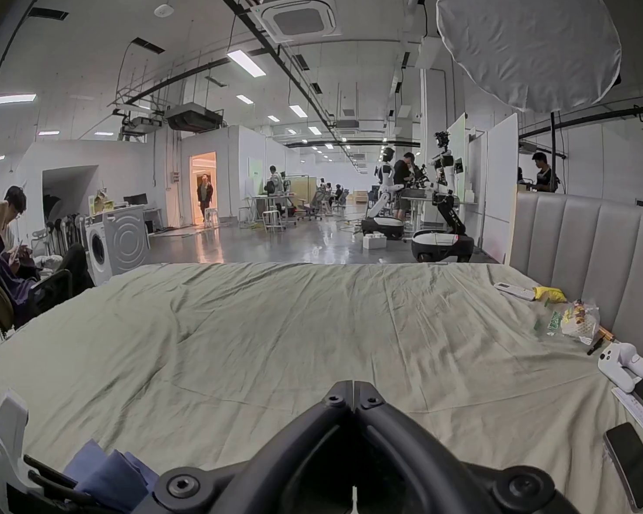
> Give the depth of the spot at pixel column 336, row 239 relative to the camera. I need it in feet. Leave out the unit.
14.3
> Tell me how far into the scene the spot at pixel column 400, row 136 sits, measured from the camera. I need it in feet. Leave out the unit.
21.2
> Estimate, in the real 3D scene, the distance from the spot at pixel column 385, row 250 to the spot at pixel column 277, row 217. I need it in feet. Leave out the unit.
11.0
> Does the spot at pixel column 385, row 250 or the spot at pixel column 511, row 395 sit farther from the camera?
spot at pixel column 385, row 250
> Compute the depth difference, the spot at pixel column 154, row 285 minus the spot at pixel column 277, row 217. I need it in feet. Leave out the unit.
-16.8
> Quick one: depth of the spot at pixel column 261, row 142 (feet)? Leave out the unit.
23.8
